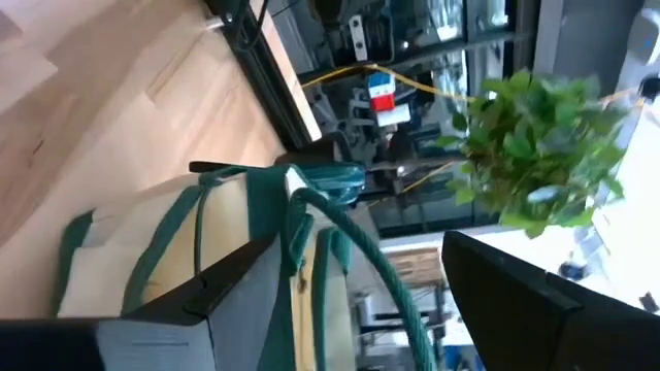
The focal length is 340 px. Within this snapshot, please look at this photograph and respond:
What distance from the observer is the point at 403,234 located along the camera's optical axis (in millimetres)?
5592

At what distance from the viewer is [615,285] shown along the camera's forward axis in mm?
4260

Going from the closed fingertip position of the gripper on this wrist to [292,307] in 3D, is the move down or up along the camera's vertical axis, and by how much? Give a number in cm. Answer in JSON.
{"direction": "down", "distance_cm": 3.3}

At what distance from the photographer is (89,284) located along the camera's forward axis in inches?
6.98

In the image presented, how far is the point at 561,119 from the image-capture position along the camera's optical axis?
343 millimetres

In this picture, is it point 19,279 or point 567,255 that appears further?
point 567,255

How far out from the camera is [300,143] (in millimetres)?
545

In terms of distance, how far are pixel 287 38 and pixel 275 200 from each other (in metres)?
3.40

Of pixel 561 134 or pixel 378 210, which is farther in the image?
pixel 378 210

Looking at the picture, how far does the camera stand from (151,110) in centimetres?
27.2

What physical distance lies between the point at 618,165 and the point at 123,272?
0.44 m

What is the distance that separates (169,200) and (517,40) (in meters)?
3.94

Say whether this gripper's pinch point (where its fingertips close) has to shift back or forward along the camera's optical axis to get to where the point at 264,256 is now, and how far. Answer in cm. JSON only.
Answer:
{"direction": "back", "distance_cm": 2.5}

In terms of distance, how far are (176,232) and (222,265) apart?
9.8cm

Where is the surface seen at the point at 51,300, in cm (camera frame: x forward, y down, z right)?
(18.0, 6.3, -15.6)

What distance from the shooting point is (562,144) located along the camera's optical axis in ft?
1.10

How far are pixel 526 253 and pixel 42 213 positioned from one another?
6.00m

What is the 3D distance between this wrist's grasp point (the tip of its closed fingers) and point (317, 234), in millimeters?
110

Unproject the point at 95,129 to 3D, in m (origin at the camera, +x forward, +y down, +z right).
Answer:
(0.221, -0.038, -0.161)

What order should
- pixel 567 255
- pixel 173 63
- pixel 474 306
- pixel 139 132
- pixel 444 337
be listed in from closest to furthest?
1. pixel 474 306
2. pixel 139 132
3. pixel 173 63
4. pixel 444 337
5. pixel 567 255

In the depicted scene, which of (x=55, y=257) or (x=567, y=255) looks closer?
(x=55, y=257)

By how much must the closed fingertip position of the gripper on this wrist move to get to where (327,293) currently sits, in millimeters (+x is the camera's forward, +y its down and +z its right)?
(106, 51, -16)

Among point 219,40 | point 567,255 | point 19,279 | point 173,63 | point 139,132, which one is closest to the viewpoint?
point 19,279

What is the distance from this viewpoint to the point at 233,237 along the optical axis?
0.15 m

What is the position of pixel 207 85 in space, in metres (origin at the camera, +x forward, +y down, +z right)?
(0.355, -0.108, -0.137)

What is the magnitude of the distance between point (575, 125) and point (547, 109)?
0.104ft

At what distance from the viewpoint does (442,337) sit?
131.79 inches
